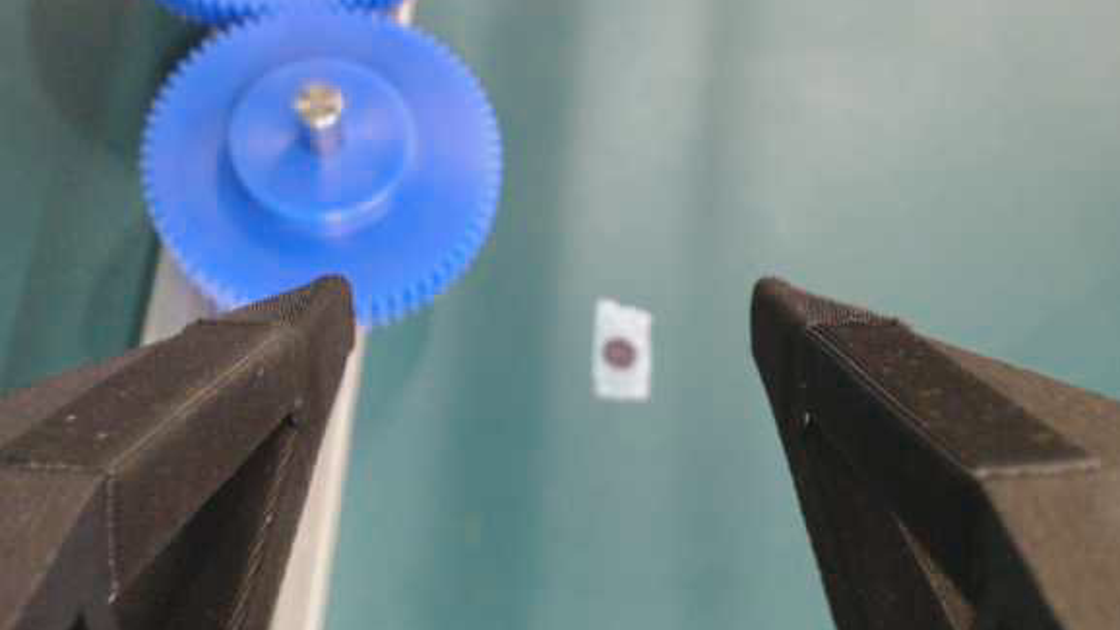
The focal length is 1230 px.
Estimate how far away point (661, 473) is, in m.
0.37
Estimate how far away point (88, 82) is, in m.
0.41
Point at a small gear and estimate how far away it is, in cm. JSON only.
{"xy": [320, 142], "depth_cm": 32.3}
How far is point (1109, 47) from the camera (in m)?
0.49
